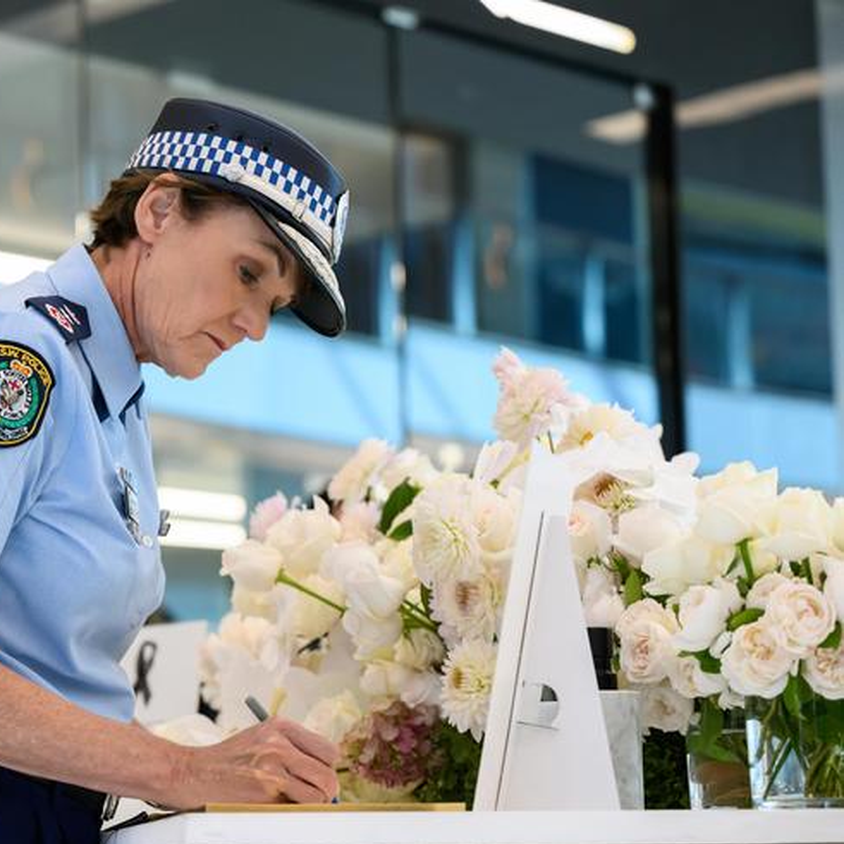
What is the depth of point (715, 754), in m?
3.80
